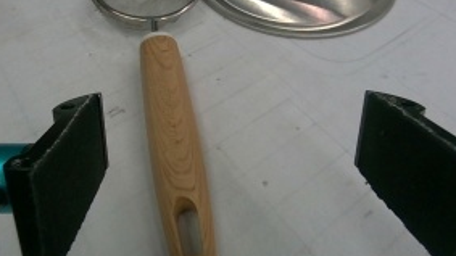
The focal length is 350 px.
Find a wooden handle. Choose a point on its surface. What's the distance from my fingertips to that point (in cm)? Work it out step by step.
Where the fingertips would meet: pixel (222, 119), depth ≈ 11.2 cm
Wooden handle: pixel (179, 173), depth ≈ 14.6 cm
Ahead = object depth - fingertip depth = 14.6 - 11.2 = 3.4 cm
Right of the fingertips ≈ -1.5 cm
Down from the fingertips ≈ 2.4 cm
Distance = √(ahead² + right² + down²) = √(3.4² + (-1.5)² + 2.4²) = 4.4 cm
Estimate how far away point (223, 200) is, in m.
0.155
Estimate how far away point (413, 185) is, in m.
0.082
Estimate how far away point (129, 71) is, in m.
0.203
